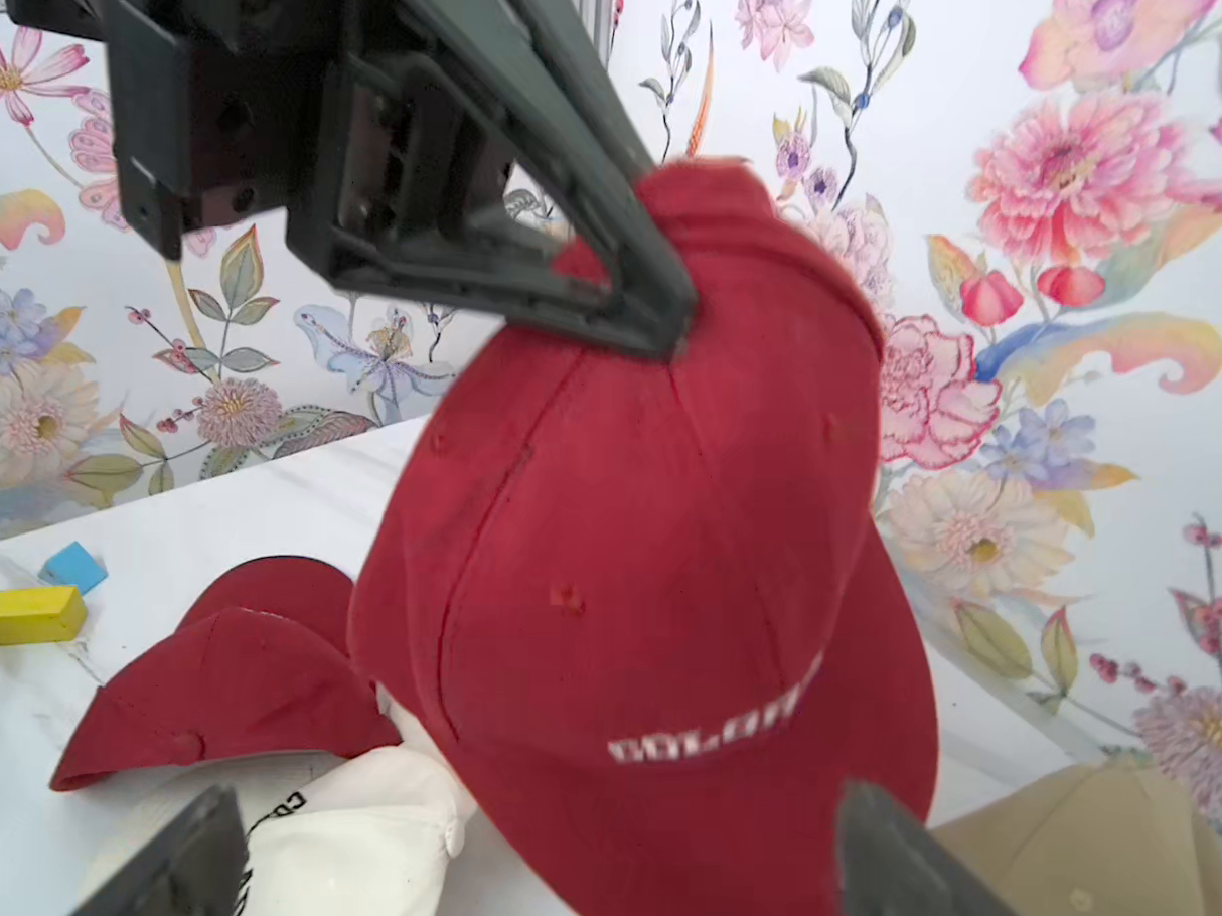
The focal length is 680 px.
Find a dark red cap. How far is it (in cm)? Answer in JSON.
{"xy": [631, 612], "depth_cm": 13.2}
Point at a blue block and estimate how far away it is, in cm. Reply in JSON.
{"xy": [67, 571], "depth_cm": 58.7}
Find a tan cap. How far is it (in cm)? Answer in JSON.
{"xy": [1094, 852], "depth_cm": 32.6}
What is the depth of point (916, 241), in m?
0.54
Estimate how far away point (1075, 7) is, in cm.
42.7
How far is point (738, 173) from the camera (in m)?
0.13
